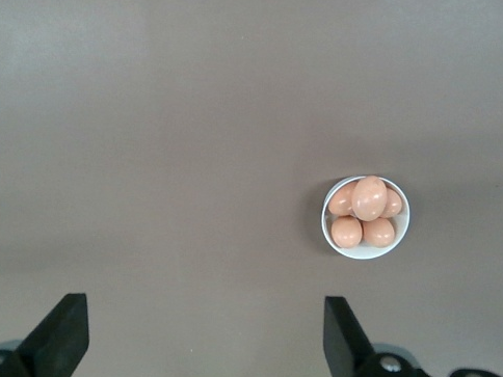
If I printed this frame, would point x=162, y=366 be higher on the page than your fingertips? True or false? false
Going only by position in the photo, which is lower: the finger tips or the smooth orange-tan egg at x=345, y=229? the finger tips
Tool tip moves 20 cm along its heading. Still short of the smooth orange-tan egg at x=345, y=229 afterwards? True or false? true
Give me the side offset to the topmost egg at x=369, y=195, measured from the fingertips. 18.8 cm right
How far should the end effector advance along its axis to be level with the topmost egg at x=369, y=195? 35.8 cm
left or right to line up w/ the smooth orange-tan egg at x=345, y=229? right
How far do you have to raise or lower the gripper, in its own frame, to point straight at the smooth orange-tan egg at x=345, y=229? 8.2 cm down
